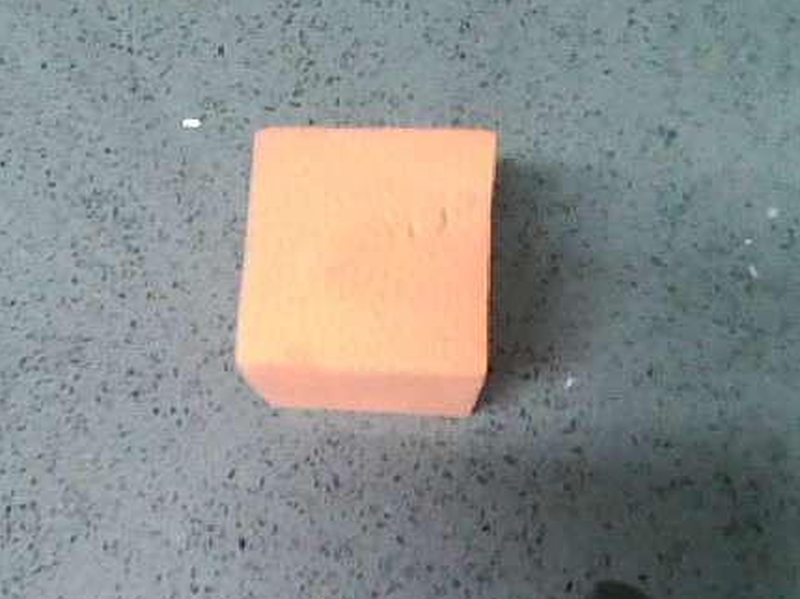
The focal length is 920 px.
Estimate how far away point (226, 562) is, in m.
0.274
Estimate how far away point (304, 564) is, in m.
0.271
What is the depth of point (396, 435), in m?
0.274
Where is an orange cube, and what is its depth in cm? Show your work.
Pixel: (372, 221)
Edges: (245, 264), (489, 273)
Size in pixels = sqrt((489 - 245)^2 + (273 - 264)^2) = 244 px
True size: about 5.8 cm
Depth = focal length * true size / size in pixels = 920 * 5.8 / 244 = 21.9 cm
